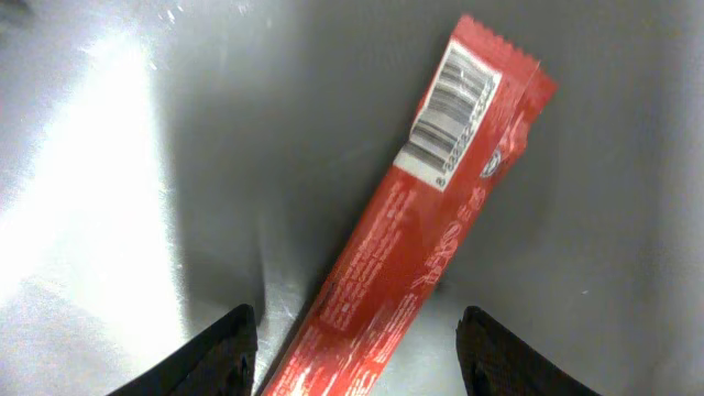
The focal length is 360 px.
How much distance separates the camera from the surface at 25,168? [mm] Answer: around 86 millimeters
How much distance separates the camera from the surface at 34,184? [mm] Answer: around 87 millimeters
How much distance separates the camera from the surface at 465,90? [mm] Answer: around 88 millimeters
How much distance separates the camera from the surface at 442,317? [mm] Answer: around 103 millimeters
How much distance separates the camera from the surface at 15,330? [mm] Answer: around 93 millimeters
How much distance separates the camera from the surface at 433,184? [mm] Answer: around 90 millimeters
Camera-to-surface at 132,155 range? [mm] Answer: around 88 millimeters
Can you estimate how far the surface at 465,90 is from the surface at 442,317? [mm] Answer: around 63 millimeters
